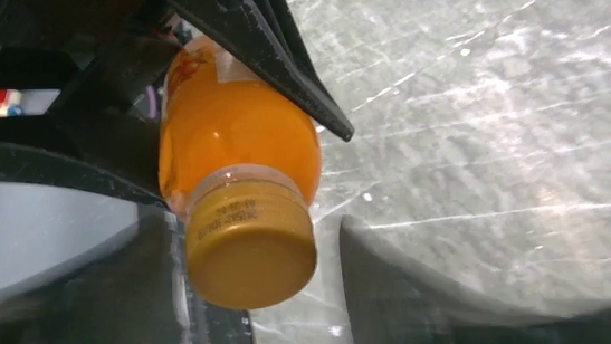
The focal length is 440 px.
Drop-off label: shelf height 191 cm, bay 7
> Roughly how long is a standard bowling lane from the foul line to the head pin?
It is about 18 metres, or 60 feet, long.
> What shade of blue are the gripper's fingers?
They aren't blue; they're black.
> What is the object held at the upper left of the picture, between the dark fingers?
A bottle
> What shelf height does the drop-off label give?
191 cm
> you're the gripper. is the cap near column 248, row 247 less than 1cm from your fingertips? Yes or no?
No.
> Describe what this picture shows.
A black gripper holds a capped bottle of orange liquid, cap towards the camera, above a scuffed grey surface.
